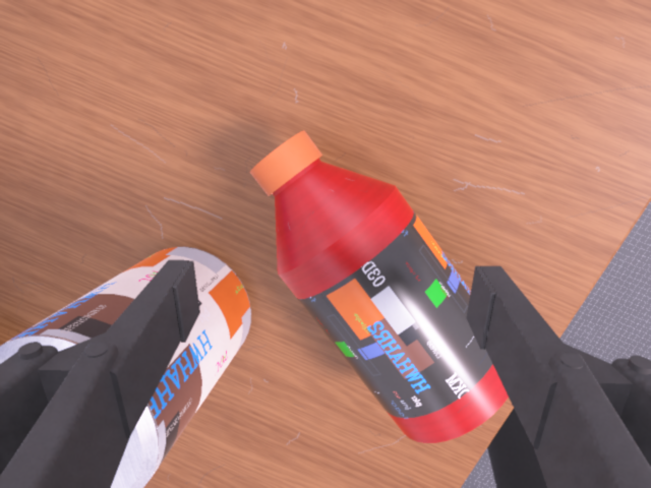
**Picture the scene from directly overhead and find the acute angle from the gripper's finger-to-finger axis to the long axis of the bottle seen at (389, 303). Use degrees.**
52

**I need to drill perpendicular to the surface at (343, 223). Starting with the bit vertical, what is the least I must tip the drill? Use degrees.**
41

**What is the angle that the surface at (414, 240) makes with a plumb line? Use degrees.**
29

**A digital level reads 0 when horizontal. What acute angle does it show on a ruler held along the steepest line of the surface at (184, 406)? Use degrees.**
90

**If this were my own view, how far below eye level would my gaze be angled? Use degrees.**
70

